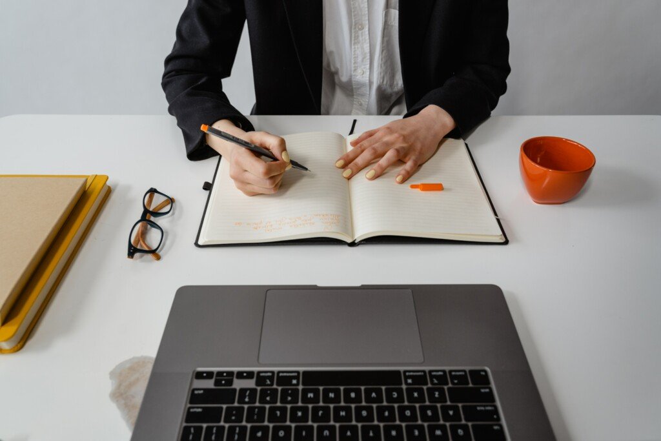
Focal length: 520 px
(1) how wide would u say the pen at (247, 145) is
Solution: 0.9 centimeters
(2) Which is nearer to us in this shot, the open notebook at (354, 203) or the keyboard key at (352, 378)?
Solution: the keyboard key
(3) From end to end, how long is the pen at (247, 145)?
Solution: 15.1 centimeters
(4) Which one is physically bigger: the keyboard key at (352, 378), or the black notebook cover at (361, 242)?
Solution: the black notebook cover
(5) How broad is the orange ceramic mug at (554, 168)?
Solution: 9.6 centimeters
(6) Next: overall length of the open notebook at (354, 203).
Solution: 36.0 centimeters
